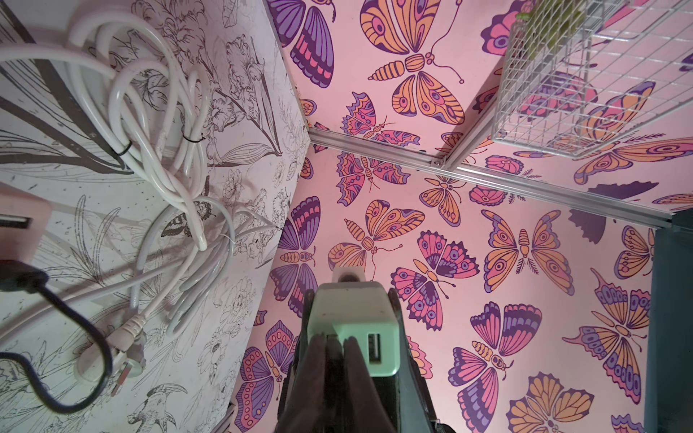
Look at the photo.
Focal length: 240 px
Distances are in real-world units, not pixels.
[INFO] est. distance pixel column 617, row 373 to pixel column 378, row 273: 23.0 in
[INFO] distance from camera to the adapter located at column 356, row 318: 4.2 in
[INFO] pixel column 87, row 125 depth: 7.2 in
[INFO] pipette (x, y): not in view
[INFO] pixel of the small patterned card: no small patterned card in this image
